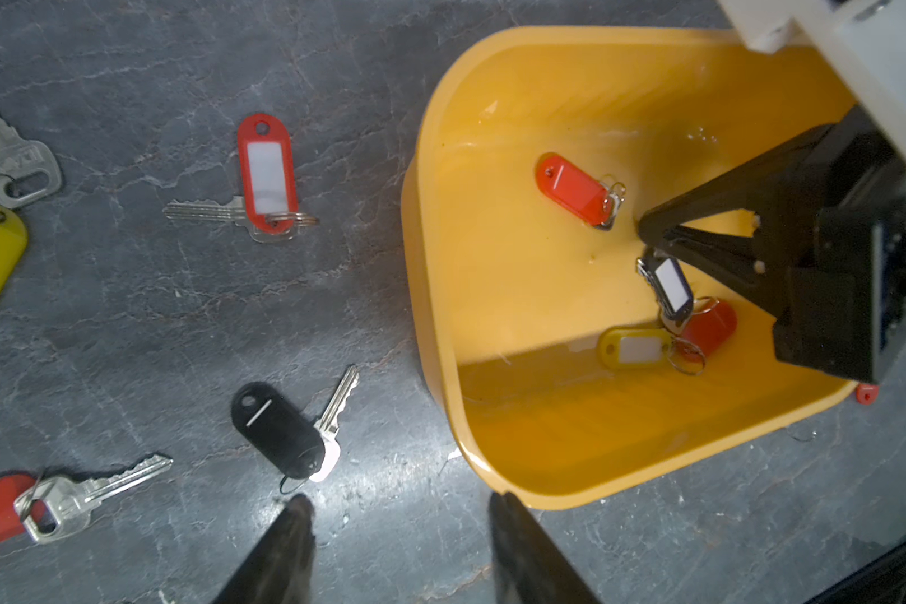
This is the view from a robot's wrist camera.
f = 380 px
A person stands across from the camera looking straight at it. To that person, is the yellow tag at pixel <631, 347> on the right or left side of the red tag at pixel <265, 151>?
Left

Calling sorted(objects, key=lambda o: o.y) on pixel coordinates with y pointing down, which is first, the red tag at pixel <265, 151> or the black-tagged key at pixel <268, 420>?
The red tag

Which way should the camera turn, right or left, for the black-tagged key at pixel <268, 420> to still be visible after whatever is at the centre of the current view has left the frame?
Left

To list the black-tagged key at pixel <268, 420> after the yellow tag at pixel <631, 347> when naming things across the image from one edge to the other, which edge, right or left, do you begin at?
Right

